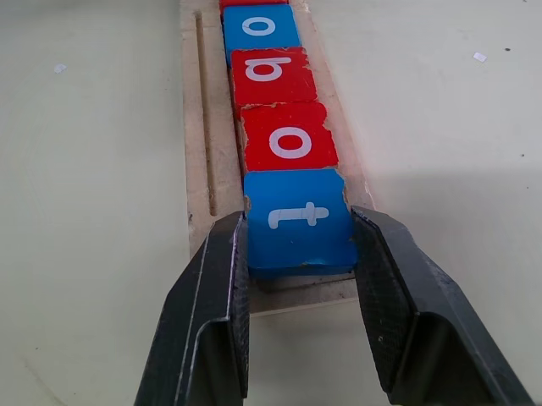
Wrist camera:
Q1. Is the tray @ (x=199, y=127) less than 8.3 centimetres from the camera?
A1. no

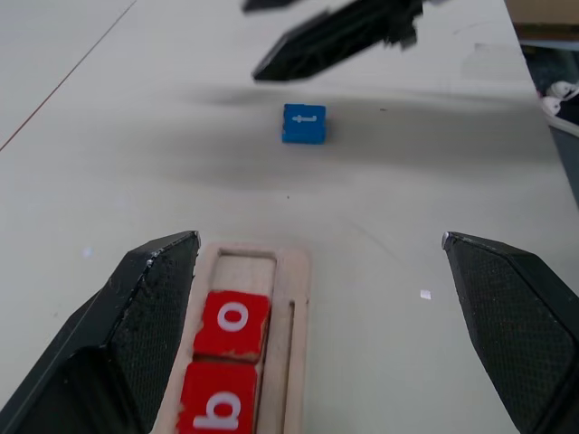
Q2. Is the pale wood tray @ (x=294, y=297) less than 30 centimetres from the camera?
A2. yes

